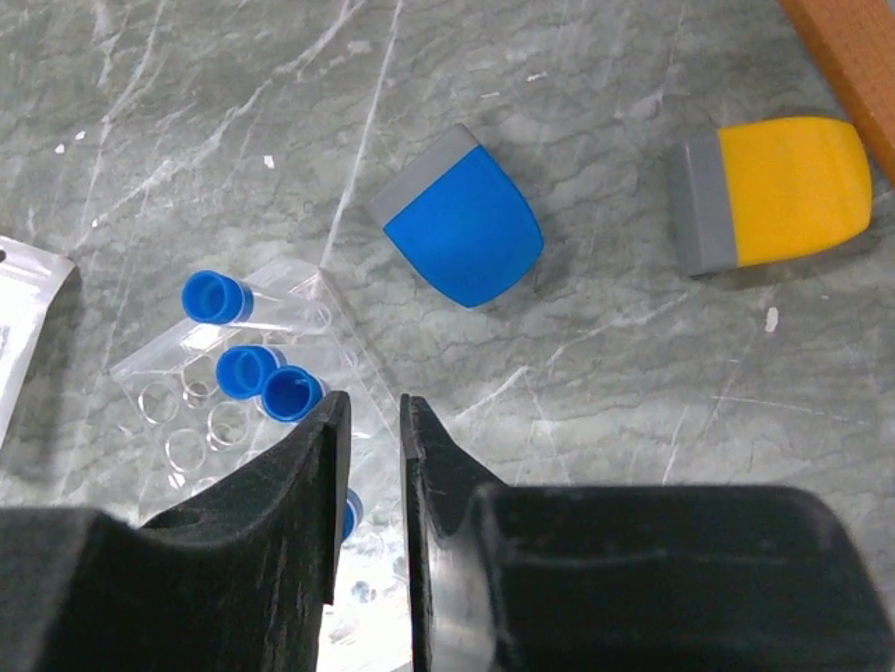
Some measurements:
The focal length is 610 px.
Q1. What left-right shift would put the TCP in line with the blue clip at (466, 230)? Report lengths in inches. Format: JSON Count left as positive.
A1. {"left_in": -1.1}

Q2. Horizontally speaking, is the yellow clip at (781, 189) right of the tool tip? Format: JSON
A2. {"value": true}

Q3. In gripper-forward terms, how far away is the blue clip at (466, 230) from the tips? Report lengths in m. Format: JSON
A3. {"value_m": 0.073}

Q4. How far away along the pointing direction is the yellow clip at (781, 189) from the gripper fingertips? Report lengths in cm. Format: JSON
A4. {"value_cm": 6.9}

